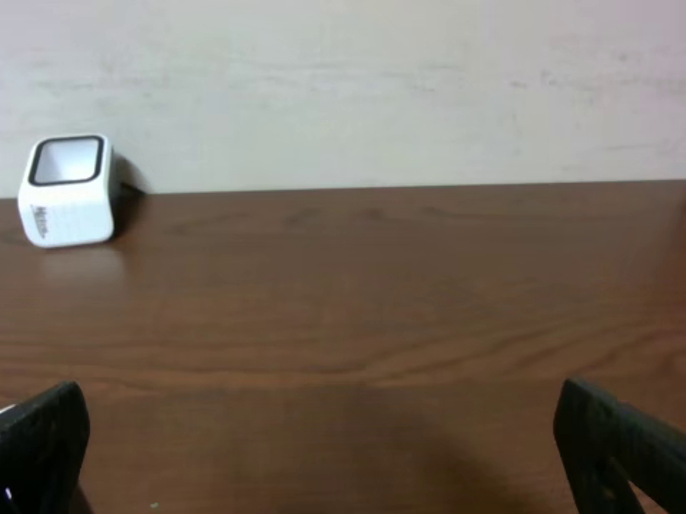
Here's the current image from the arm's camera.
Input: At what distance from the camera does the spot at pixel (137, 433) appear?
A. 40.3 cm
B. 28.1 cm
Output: B
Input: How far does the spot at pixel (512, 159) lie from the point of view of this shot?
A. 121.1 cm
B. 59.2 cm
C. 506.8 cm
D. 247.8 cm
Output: B
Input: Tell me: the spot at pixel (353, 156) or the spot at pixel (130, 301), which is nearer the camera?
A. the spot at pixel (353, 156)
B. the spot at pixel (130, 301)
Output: B
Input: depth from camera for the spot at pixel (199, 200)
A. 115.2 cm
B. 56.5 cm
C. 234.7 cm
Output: B
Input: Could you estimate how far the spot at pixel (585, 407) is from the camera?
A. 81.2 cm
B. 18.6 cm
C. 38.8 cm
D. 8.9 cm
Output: D
